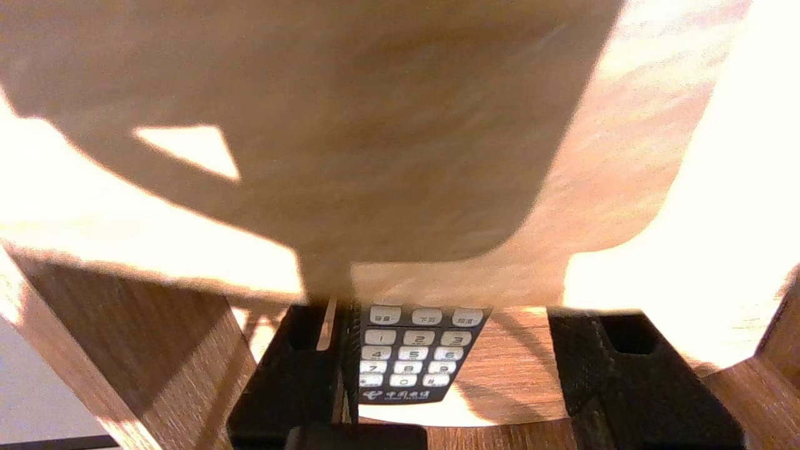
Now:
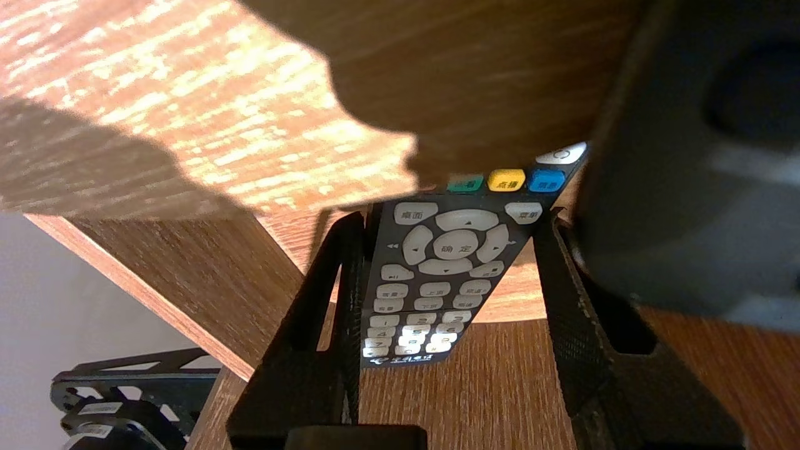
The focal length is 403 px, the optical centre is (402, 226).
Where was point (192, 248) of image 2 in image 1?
[151, 315]
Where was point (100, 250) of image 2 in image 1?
[42, 310]
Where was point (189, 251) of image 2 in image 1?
[146, 319]
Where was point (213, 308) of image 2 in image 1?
[158, 395]
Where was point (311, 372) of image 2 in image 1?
on the gripper
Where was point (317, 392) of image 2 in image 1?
on the gripper
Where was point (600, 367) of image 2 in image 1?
on the gripper
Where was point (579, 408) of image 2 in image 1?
on the gripper
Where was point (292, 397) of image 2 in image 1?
on the gripper
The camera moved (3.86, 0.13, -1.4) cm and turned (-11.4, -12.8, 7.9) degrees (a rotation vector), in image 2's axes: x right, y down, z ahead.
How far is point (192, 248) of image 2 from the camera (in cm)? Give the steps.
In image 1: (151, 315)
Lens distortion: small
Without the rotation = (151, 315) rotated by (11.4, 12.8, -7.9) degrees = (274, 252)
Disparity in x = 274 - 192 = 82 px
Pixels from centre = 274 - 402 = -128 px
Depth = (focal length * move right - pixels from centre * move ahead) / disparity = (403 * 3.86 - (-128) * (-1.4)) / 82 = (1555.58 - 179.2) / 82 = 1376.38 / 82 = 16.8 cm
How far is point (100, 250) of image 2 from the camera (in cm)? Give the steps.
In image 1: (42, 310)
Lens distortion: small
Without the rotation = (42, 310) rotated by (11.4, 12.8, -7.9) degrees = (193, 257)
Disparity in x = 193 - 100 = 93 px
Pixels from centre = 193 - 402 = -209 px
Depth = (focal length * move right - pixels from centre * move ahead) / disparity = (403 * 3.86 - (-209) * (-1.4)) / 93 = (1555.58 - 292.6) / 93 = 1262.98 / 93 = 13.6 cm
